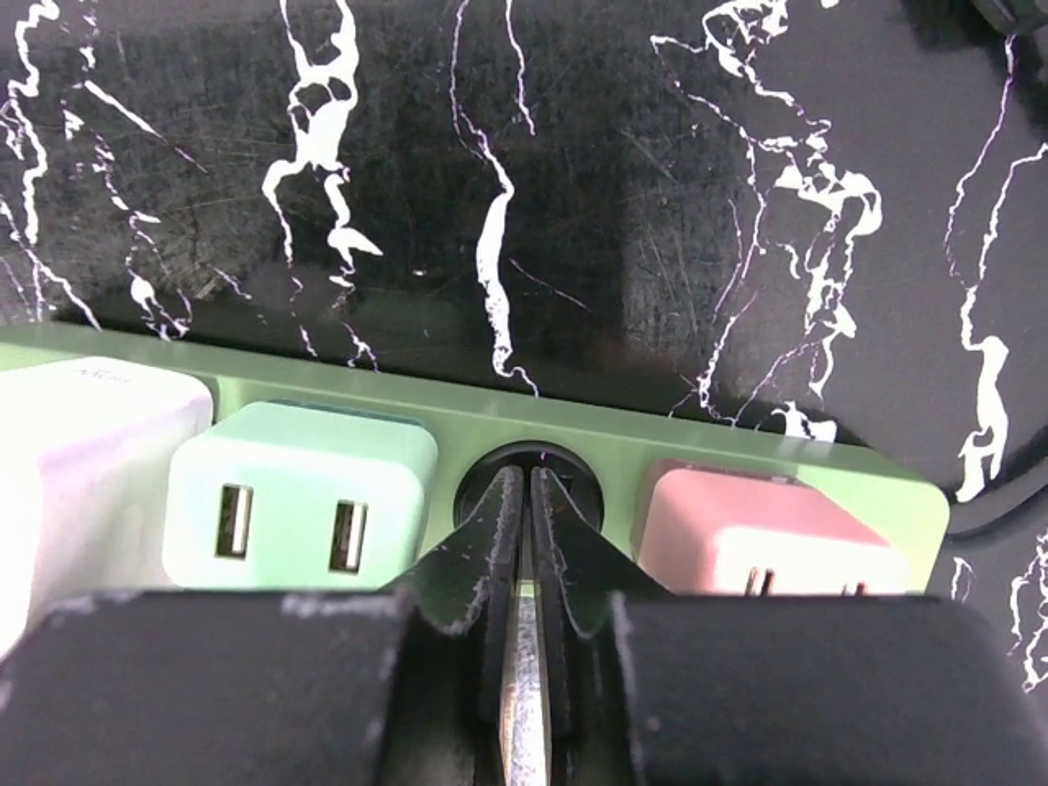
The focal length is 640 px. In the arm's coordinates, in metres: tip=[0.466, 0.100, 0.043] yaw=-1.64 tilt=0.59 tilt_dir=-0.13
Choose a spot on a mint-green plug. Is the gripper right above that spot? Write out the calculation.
Mint-green plug: pixel (298, 500)
Where the gripper would land: (522, 483)
Gap right in the picture: about -0.038 m
Gap up in the picture: about 0.014 m, after correcting for the viewing angle (in raw pixels, the point is below the landing spot)
Picture right, in the arm's axes = (cos(yaw), sin(yaw)) = (cos(-1.64), sin(-1.64)) = (-0.069, -0.998)
Picture up, in the arm's axes = (-sin(yaw), cos(yaw)) = (0.998, -0.069)
Move = gap right * picture right + gap up * picture up = -0.038 * (-0.069, -0.998) + 0.014 * (0.998, -0.069) = (0.017, 0.037) m
New position = tip + move = (0.466, 0.100) + (0.017, 0.037) = (0.483, 0.137) m
Distance to move = sqrt(0.017^2 + 0.037^2) = 0.041 m
Lined up (within 0.02 m)? 0.041 >= 0.02, so no
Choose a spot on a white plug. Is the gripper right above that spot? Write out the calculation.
White plug: pixel (82, 439)
Where the gripper would land: (522, 483)
Gap right in the picture: about -0.073 m
Gap up in the picture: about 0.026 m
Picture right, in the arm's axes = (cos(yaw), sin(yaw)) = (cos(-1.64), sin(-1.64)) = (-0.069, -0.998)
Picture up, in the arm's axes = (-sin(yaw), cos(yaw)) = (0.998, -0.069)
Move = gap right * picture right + gap up * picture up = -0.073 * (-0.069, -0.998) + 0.026 * (0.998, -0.069) = (0.031, 0.071) m
New position = tip + move = (0.466, 0.100) + (0.031, 0.071) = (0.497, 0.171) m
Distance to move = sqrt(0.031^2 + 0.071^2) = 0.077 m
Lined up (within 0.02 m)? 0.077 >= 0.02, so no
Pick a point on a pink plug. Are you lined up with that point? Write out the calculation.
Pink plug: pixel (762, 526)
Where the gripper would land: (522, 483)
Gap right in the picture: about 0.043 m
Gap up in the picture: about 0.005 m, after correcting for the viewing angle (in raw pixels, the point is below the landing spot)
Picture right, in the arm's axes = (cos(yaw), sin(yaw)) = (cos(-1.64), sin(-1.64)) = (-0.069, -0.998)
Picture up, in the arm's axes = (-sin(yaw), cos(yaw)) = (0.998, -0.069)
Move = gap right * picture right + gap up * picture up = 0.043 * (-0.069, -0.998) + 0.005 * (0.998, -0.069) = (0.002, -0.043) m
New position = tip + move = (0.466, 0.100) + (0.002, -0.043) = (0.468, 0.057) m
Distance to move = sqrt(0.002^2 + (-0.043)^2) = 0.043 m
Lined up (within 0.02 m)? 0.043 >= 0.02, so no
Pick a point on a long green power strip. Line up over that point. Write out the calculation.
Long green power strip: pixel (688, 429)
Where the gripper would land: (522, 483)
Gap right in the picture: about 0.045 m
Gap up in the picture: about 0.004 m
Picture right, in the arm's axes = (cos(yaw), sin(yaw)) = (cos(-1.64), sin(-1.64)) = (-0.069, -0.998)
Picture up, in the arm's axes = (-sin(yaw), cos(yaw)) = (0.998, -0.069)
Move = gap right * picture right + gap up * picture up = 0.045 * (-0.069, -0.998) + 0.004 * (0.998, -0.069) = (0.001, -0.045) m
New position = tip + move = (0.466, 0.100) + (0.001, -0.045) = (0.467, 0.055) m
Distance to move = sqrt(0.001^2 + (-0.045)^2) = 0.045 m
Already lined up (within 0.02 m)? 0.045 >= 0.02, so no
